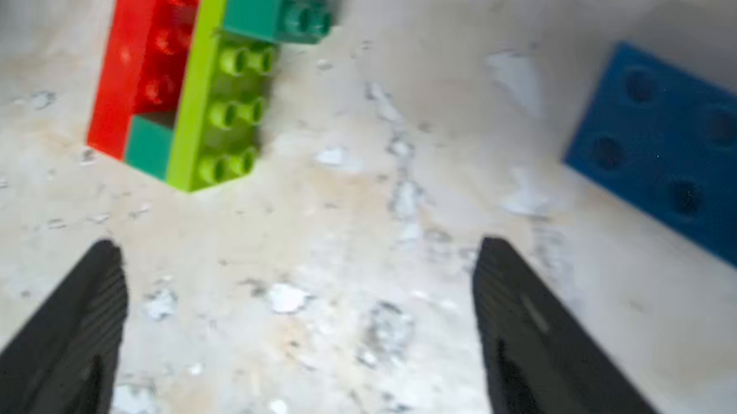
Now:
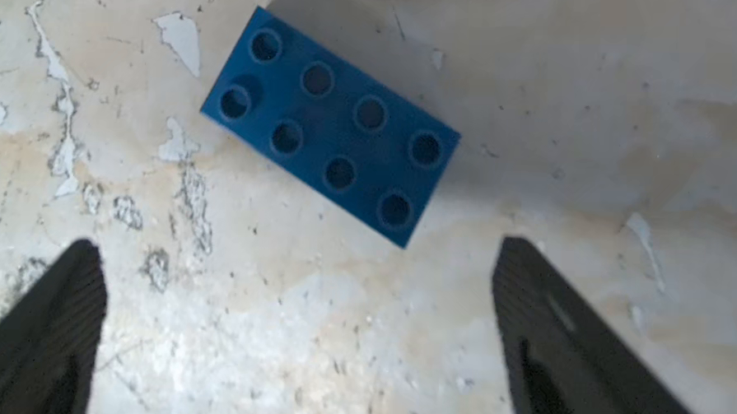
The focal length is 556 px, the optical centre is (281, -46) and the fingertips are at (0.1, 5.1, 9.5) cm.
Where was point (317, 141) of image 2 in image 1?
[730, 204]
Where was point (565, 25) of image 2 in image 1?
out of view
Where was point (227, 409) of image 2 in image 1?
out of view
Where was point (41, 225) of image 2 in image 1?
[389, 268]
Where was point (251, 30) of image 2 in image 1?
[619, 67]
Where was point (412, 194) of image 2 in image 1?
out of view
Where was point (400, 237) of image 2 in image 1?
out of view
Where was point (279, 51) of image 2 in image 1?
[659, 92]
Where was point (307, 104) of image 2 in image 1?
[707, 157]
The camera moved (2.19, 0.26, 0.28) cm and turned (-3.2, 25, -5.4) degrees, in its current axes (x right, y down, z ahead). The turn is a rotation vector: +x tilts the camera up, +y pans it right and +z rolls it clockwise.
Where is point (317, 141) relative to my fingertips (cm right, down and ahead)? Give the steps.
Same point in image 1: (730, 204)
Lens distortion: small
With the camera's turn undone = (730, 204) rotated by (3.2, -25, 5.4) degrees = (397, 146)
Shift in x = 397 - 317 = 80 px
Pixels from centre = 397 - 281 = 116 px
Depth = (focal length * move right - pixels from centre * move ahead) / shift = (556 * 2.19 - 116 * 0.28) / 80 = (1217.64 - 32.48) / 80 = 1185.16 / 80 = 14.8 cm
Right of the camera ~ 1.0 cm
Down from the camera ~ 4.7 cm
From the fingertips = (right, down, depth) - fingertips = (1.0, 4.7, 14.8) - (0.1, 5.1, 9.5) = (0.9, -0.4, 5.3) cm
Between the fingers? no
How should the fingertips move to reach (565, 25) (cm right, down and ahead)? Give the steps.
Same point in image 1: out of view, so can't triangulate
Estimated depth ~ 16.4 cm
Right of the camera = (x - centre x) * depth / focal length = (565 - 281) * 16.4 / 556 = 8.4 cm
Down from the camera = (y - centre y) * depth / focal length = (25 - (-46)) * 16.4 / 556 = 2.1 cm
From the fingertips = (right, down, depth) - fingertips = (8.4, 2.1, 16.4) - (0.1, 5.1, 9.5) = (8.3, -3.0, 6.9) cm
Between the fingers? no
